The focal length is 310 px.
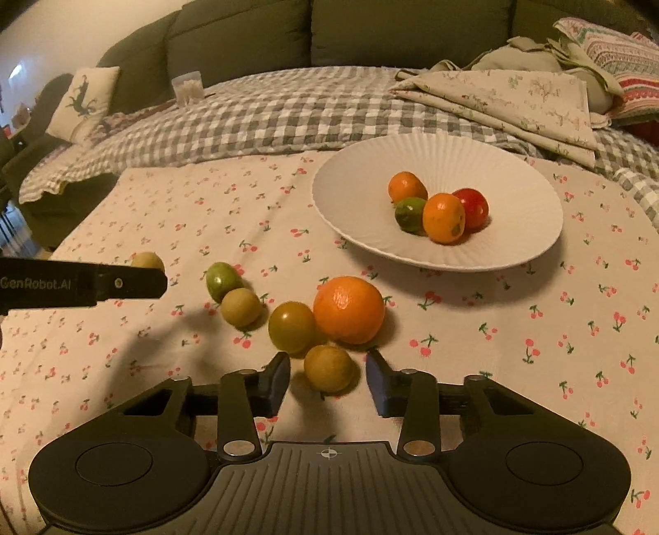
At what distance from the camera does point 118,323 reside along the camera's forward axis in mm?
225

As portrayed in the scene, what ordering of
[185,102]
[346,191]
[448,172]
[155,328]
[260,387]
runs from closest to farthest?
[260,387] → [155,328] → [346,191] → [448,172] → [185,102]

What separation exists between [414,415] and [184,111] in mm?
642

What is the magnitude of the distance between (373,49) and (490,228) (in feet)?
2.395

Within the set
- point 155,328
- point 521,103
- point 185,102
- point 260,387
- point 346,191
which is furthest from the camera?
point 185,102

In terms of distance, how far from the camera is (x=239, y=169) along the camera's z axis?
1.275ft

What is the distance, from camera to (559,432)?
0.168 ft

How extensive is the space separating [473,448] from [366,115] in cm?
40.6

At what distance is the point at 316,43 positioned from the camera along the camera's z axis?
2.332ft

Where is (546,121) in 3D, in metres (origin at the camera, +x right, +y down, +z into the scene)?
(0.303, -0.230, 0.307)

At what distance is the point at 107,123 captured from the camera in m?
0.737

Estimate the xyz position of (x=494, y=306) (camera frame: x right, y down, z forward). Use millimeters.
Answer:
(111, 15, 188)

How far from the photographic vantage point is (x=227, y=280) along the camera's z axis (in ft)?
0.701

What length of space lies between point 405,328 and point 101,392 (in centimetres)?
23.0

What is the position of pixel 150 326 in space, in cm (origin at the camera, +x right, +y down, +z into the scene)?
(-14.6, 3.4, 21.7)

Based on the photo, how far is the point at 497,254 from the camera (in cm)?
18.2

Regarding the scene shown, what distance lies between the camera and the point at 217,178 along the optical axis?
384 mm

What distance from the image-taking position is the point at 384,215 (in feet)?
0.833

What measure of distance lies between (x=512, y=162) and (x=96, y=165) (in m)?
0.800

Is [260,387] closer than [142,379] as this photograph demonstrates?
Yes

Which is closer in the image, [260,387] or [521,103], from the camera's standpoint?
[260,387]

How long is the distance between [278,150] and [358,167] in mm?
161

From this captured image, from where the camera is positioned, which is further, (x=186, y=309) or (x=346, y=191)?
(x=346, y=191)
